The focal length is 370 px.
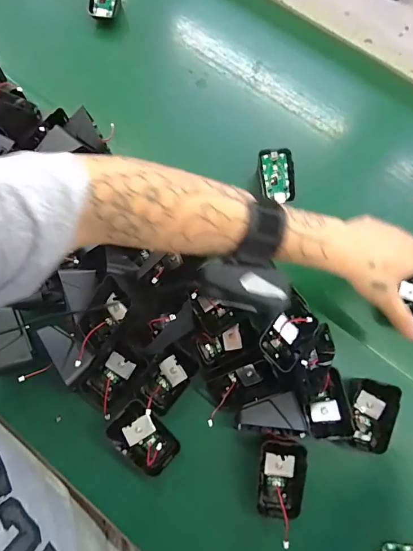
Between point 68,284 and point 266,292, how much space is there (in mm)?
212

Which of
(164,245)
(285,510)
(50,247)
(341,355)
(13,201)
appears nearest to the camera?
(13,201)

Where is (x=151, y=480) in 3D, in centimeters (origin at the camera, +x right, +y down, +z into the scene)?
(-5.4, 20.4, 38.7)

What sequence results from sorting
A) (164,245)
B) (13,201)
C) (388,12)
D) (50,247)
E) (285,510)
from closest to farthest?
1. (13,201)
2. (50,247)
3. (164,245)
4. (285,510)
5. (388,12)

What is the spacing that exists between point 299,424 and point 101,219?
26.4 cm

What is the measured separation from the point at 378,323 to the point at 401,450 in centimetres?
13.4

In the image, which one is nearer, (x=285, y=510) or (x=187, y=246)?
(x=187, y=246)

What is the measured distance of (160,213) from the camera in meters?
0.27

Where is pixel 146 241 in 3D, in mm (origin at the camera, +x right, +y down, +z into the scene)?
(-46, -26, 283)

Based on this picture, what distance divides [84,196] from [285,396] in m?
0.27

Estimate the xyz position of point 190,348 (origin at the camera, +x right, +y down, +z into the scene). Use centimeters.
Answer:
(-1.7, 7.4, 39.1)

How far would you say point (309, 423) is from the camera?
14.81 inches

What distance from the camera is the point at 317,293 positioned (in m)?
0.45

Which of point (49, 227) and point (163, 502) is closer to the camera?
point (49, 227)

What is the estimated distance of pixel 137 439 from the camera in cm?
37.6

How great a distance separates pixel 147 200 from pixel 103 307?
0.15 meters

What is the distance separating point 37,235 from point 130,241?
73 millimetres

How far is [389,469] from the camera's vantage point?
1.305 ft

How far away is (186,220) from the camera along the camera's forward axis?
0.887ft

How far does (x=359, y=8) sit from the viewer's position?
0.61 meters

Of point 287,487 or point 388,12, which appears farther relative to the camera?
point 388,12

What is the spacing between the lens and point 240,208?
11.22 inches

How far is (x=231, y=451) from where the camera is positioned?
0.40 meters
